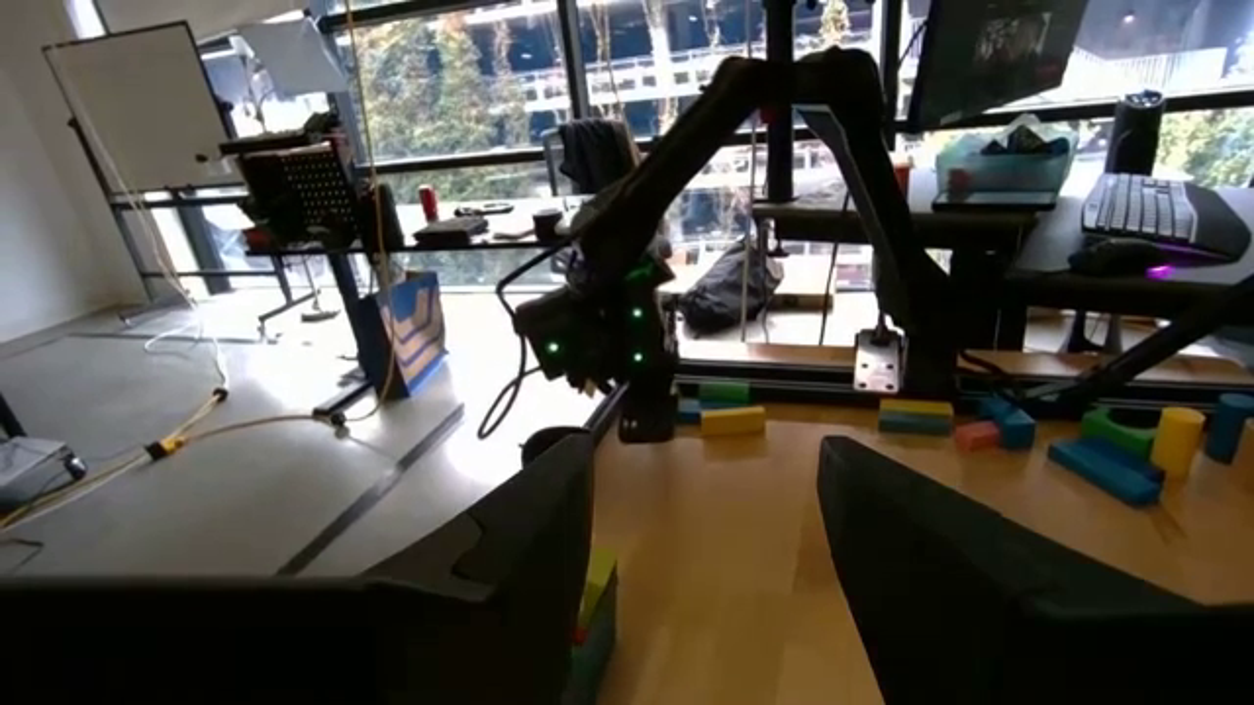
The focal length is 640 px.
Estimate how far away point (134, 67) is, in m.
3.477
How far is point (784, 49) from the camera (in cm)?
102.5
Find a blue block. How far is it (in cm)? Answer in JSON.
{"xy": [1108, 472], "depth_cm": 57.5}
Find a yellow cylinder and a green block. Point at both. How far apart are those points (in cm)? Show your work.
Yellow cylinder: at (1178, 439), depth ≈ 56.8 cm
Green block: at (1100, 427), depth ≈ 62.3 cm
Difference across the image ≈ 3.1 cm
Depth difference = 62.3 - 56.8 = 5.5 cm
Total distance = √(difference across the image² + depth difference²) = √(3.1² + 5.5²) = 6.3 cm
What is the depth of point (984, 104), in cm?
106.6
